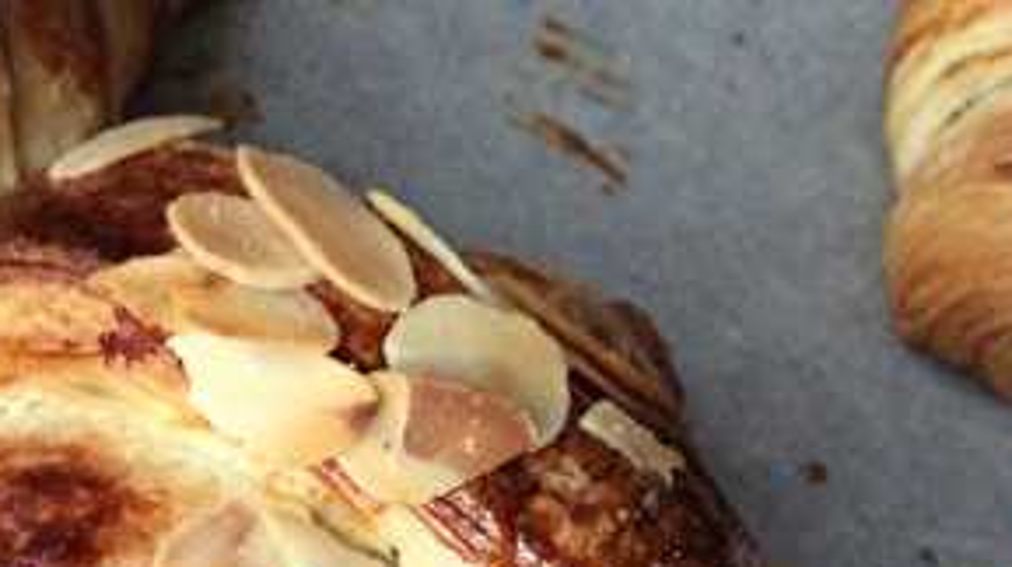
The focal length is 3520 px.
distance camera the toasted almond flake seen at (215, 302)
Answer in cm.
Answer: 30.7 centimetres
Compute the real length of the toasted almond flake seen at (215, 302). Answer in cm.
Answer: 2.2 centimetres
